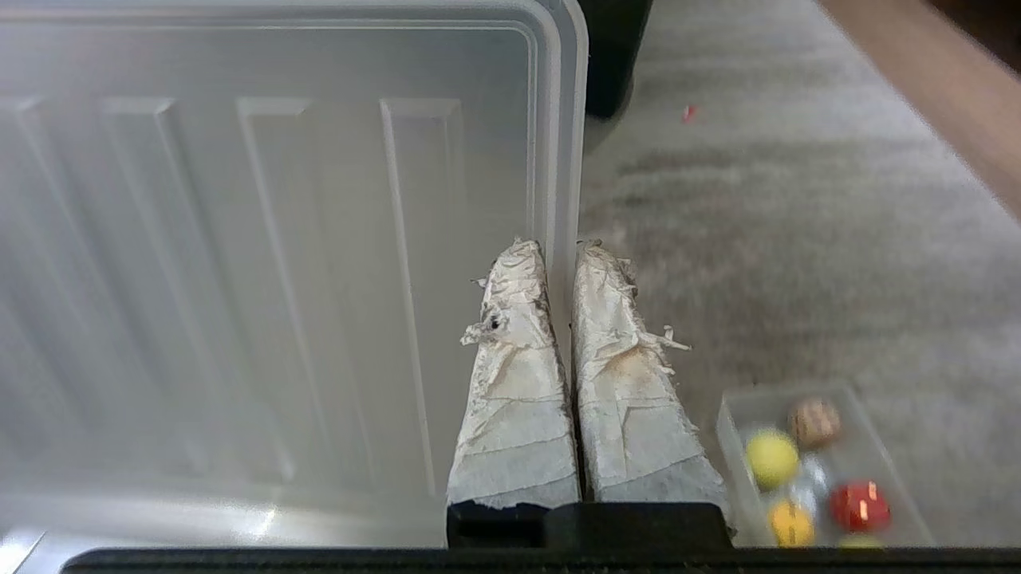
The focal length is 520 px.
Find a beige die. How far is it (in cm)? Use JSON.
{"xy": [814, 421], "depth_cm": 68.4}
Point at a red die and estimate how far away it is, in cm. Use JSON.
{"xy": [860, 505], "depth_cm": 62.1}
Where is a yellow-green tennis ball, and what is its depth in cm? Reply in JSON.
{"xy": [770, 458], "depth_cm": 65.2}
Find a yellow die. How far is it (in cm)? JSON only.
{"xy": [790, 521], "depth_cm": 60.8}
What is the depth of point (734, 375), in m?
0.790
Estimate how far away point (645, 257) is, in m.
0.941
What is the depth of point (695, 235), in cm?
96.9
